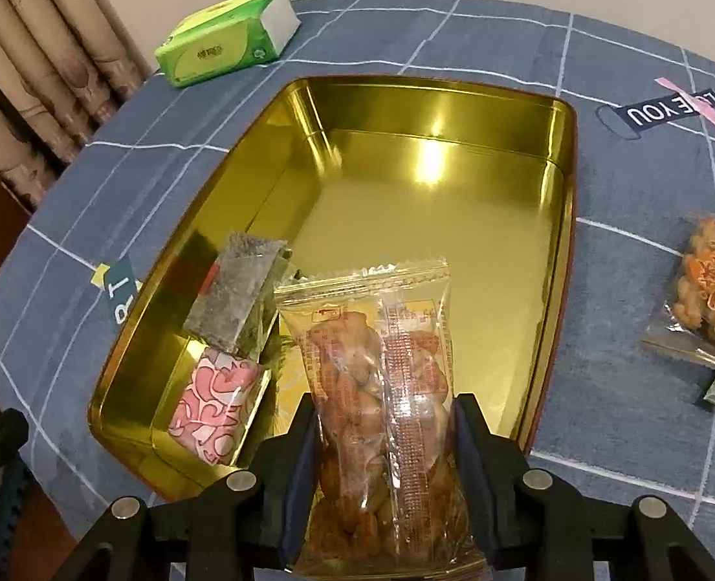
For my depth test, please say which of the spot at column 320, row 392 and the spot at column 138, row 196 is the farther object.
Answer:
the spot at column 138, row 196
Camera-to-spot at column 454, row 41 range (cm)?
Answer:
30.1 centimeters
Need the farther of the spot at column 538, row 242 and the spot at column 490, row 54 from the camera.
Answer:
the spot at column 490, row 54
